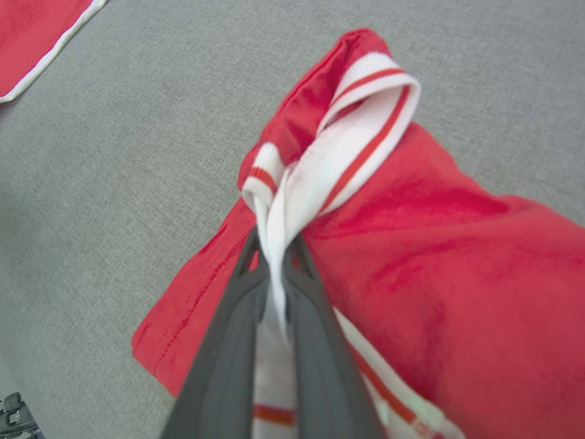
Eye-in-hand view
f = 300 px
Tell me which of the spot at pixel (94, 40) and the spot at pixel (97, 342) is more distant from the lens.
When the spot at pixel (94, 40) and the spot at pixel (97, 342) are compared by camera distance, the farther is the spot at pixel (94, 40).
Tell me which of the spot at pixel (49, 77) and the spot at pixel (187, 57) is more distant from the lens.
When the spot at pixel (49, 77) and the spot at pixel (187, 57) are compared by camera distance, the farther is the spot at pixel (49, 77).
Tell me which of the spot at pixel (118, 123) and the spot at pixel (130, 324) is more distant from the lens.
When the spot at pixel (118, 123) and the spot at pixel (130, 324) are compared by camera distance, the farther is the spot at pixel (118, 123).
how far away is the spot at pixel (155, 348) from the camera in this shot
The spot at pixel (155, 348) lies at roughly 14.3 centimetres from the camera.
